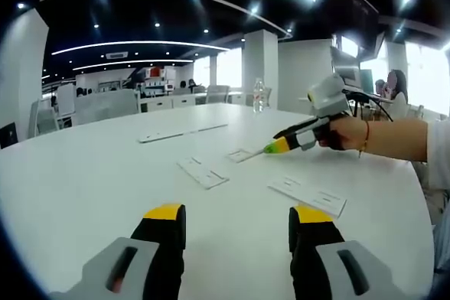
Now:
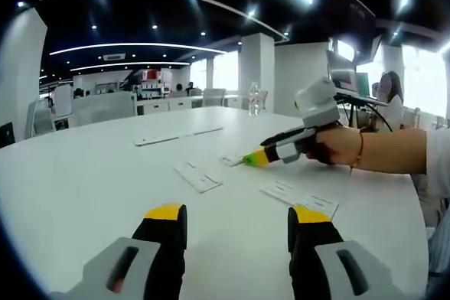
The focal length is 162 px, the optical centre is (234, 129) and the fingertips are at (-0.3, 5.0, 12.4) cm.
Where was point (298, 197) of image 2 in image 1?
[305, 193]
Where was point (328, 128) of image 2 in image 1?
[339, 118]
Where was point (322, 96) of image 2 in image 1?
[333, 89]
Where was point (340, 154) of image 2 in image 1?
[350, 140]
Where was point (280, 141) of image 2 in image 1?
[296, 131]
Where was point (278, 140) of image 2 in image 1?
[292, 131]
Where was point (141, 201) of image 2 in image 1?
[145, 199]
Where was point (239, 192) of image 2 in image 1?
[246, 188]
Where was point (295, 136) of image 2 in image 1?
[310, 125]
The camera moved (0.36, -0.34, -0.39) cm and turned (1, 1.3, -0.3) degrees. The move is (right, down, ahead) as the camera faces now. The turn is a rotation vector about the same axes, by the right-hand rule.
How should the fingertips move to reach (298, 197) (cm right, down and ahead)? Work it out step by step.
In image 1: (305, 193)
Lens distortion: too large to triangulate
Depth by eye: about 19.4 cm
Right of the camera: about 8.8 cm
Down from the camera: about 9.2 cm
Offset = (right, down, depth) - fingertips = (8.8, 9.2, 19.4) - (-0.3, 5.0, 12.4) = (9.1, 4.2, 7.0) cm
Between the fingers? no
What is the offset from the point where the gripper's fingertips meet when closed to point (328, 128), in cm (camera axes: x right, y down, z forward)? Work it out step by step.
In image 1: (339, 118)
Lens distortion: too large to triangulate
Depth by eye: about 23.0 cm
Right of the camera: about 15.3 cm
Down from the camera: about -0.2 cm
Offset = (right, down, depth) - fingertips = (15.3, -0.2, 23.0) - (-0.3, 5.0, 12.4) = (15.6, -5.2, 10.6) cm
Between the fingers? no
